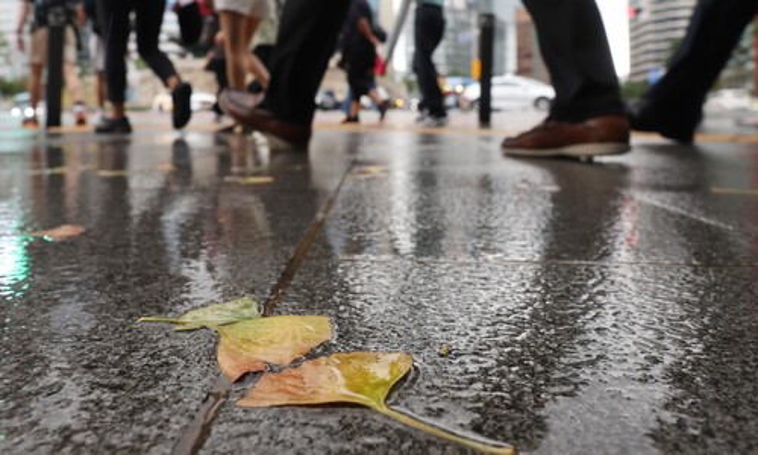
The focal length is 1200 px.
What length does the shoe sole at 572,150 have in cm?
27 centimetres
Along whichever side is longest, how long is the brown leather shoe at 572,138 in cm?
27 centimetres
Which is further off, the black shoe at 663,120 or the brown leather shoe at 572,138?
the black shoe
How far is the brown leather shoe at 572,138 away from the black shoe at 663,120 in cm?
73 centimetres
